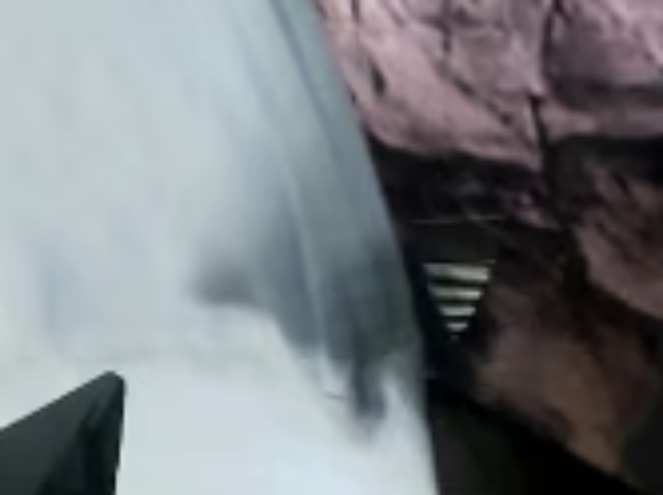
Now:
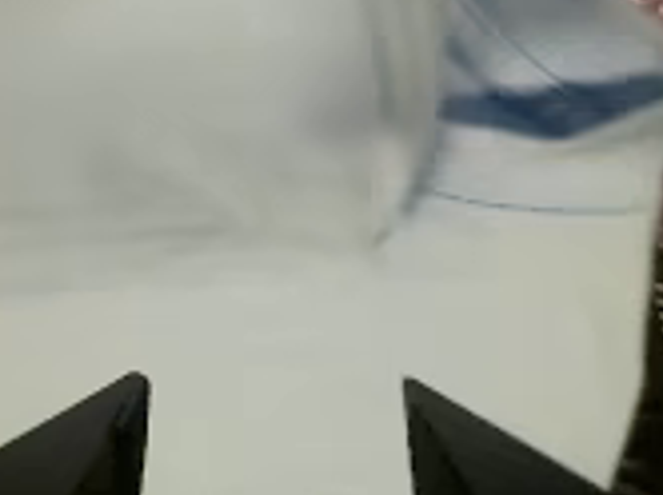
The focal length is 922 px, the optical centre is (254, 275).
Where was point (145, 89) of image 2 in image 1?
out of view
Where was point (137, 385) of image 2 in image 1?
on the gripper
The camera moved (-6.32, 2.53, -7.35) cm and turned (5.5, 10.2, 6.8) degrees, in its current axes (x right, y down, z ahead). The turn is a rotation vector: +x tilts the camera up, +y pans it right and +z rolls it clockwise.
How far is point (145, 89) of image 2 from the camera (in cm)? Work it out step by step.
Match in image 1: out of view, so can't triangulate
Depth ≈ 24.1 cm
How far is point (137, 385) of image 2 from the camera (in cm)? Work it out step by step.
Match in image 1: it moves with the camera, so can't triangulate
Depth ≈ 16.0 cm
